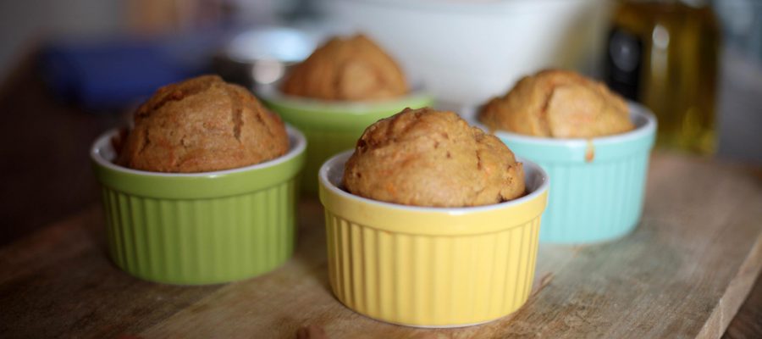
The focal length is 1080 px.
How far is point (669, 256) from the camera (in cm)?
49.6
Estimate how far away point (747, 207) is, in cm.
56.1
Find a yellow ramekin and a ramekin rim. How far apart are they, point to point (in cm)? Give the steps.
Yellow ramekin: at (430, 254), depth: about 41.4 cm
Ramekin rim: at (435, 208), depth: about 40.8 cm
Offset across the image: about 1.8 cm
Depth offset = 41.4 - 40.8 = 0.6 cm
Straight-line distance = sqrt(offset across the image^2 + depth offset^2) = sqrt(1.8^2 + 0.6^2) = 1.9 cm
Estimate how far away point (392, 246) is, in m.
0.419
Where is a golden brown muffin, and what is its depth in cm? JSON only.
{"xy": [432, 162], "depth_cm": 41.8}
